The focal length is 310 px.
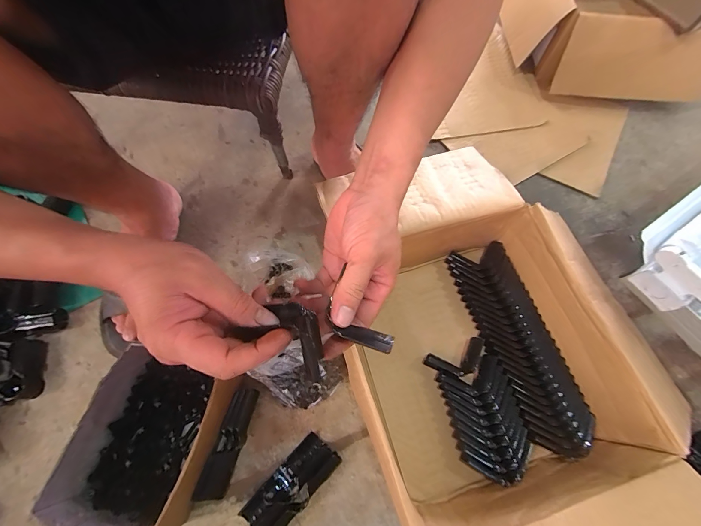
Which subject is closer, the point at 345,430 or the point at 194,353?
the point at 194,353

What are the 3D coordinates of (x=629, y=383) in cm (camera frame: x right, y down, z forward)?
(31.6, 13.6, 35.3)

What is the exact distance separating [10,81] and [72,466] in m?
0.413

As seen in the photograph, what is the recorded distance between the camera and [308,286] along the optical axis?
32.0cm

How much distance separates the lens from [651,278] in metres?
0.343

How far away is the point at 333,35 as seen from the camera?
26.6cm

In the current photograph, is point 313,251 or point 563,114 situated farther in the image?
point 563,114

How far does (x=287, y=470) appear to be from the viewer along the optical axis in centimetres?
42.8

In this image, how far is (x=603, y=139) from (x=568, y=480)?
0.611 metres

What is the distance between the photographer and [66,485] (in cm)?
37.4

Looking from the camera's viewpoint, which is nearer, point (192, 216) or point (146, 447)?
point (146, 447)

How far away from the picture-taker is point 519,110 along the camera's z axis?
0.650 metres

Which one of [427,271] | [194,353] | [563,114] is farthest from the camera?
[563,114]

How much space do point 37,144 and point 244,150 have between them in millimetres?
389

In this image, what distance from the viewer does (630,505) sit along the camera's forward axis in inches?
11.96

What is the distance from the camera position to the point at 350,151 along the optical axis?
498 millimetres

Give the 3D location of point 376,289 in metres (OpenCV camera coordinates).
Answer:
(0.024, 0.025, 0.296)

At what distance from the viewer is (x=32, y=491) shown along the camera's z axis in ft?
1.378

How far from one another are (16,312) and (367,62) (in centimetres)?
61.5

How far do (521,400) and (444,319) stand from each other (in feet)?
0.478

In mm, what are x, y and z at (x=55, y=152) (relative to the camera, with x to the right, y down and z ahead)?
(-268, -100, 285)

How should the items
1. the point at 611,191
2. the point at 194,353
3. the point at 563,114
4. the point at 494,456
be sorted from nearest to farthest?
the point at 194,353 < the point at 494,456 < the point at 611,191 < the point at 563,114

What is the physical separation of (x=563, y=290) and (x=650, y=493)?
0.218 metres
